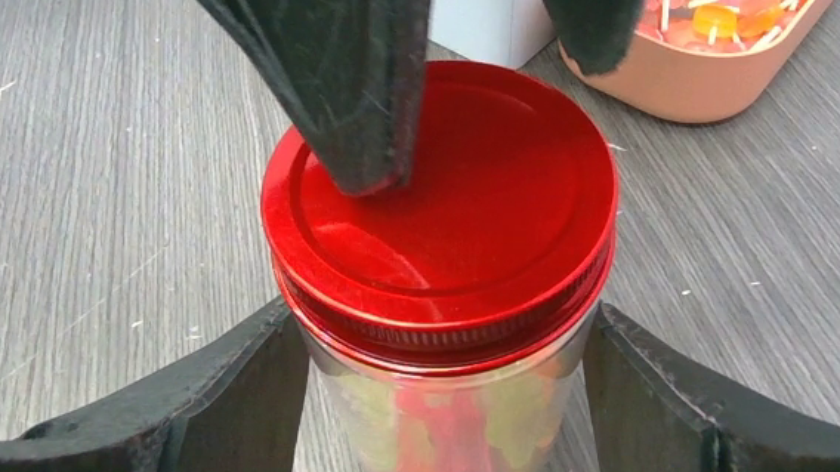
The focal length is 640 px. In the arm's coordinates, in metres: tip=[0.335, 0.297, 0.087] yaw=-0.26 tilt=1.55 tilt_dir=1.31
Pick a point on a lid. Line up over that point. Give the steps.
Lid: pixel (442, 271)
Where the gripper would land: (446, 316)
Error right in the image ≈ -0.001 m
Error up in the image ≈ -0.022 m, ignoring height (the point only appears above the landing spot because of the viewpoint)
Image right, in the arm's axes = (cos(yaw), sin(yaw)) = (cos(-0.26), sin(-0.26)) = (0.966, -0.257)
Image up, in the arm's axes = (-sin(yaw), cos(yaw)) = (0.257, 0.966)
Move = error right × image right + error up × image up = -0.001 × (0.966, -0.257) + (-0.022) × (0.257, 0.966) = (-0.007, -0.021) m
Target = tip + move = (0.335, 0.297) + (-0.007, -0.021) = (0.328, 0.276) m
Distance to move = √((-0.007)² + (-0.021)²) = 0.022 m
Lined up already (within 0.02 m)? 0.022 ≥ 0.02, so no
